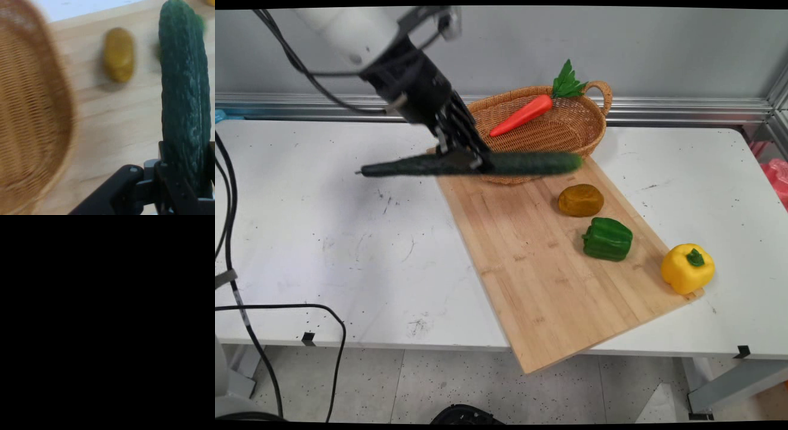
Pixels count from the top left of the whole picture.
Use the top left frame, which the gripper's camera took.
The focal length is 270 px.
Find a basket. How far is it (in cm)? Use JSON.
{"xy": [32, 129], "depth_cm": 41.2}
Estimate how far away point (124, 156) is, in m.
0.409
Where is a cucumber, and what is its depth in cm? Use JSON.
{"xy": [184, 93], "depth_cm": 16.0}
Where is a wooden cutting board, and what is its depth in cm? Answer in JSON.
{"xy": [126, 121], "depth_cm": 42.6}
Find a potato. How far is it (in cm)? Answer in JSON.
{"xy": [119, 54], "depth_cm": 40.2}
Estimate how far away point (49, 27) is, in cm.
41.7
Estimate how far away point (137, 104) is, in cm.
43.6
